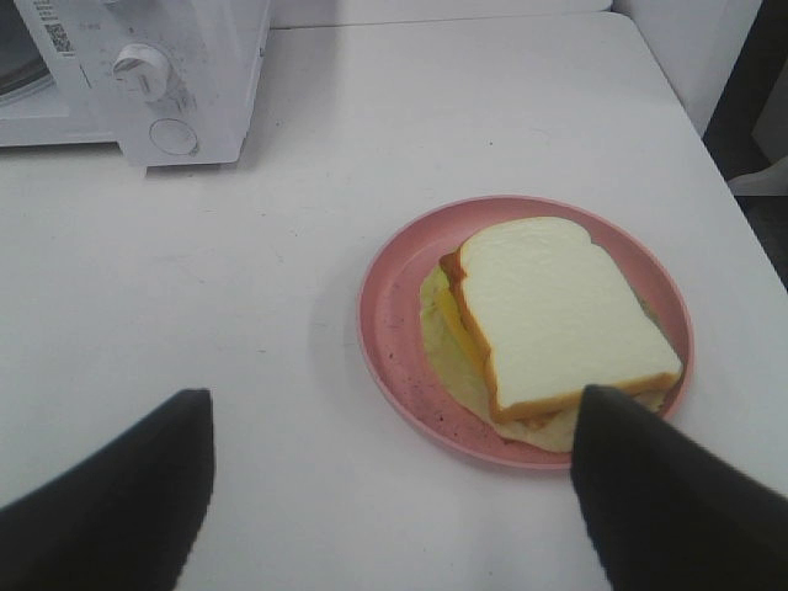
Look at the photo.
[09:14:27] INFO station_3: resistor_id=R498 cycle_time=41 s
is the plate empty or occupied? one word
occupied
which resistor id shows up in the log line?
the resistor id is R498.
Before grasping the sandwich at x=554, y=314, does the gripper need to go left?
no
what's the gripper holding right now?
nothing, it's empty
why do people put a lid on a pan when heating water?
it keeps the heat in so the water boils faster.
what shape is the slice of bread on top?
it's roughly square with rounded corners.
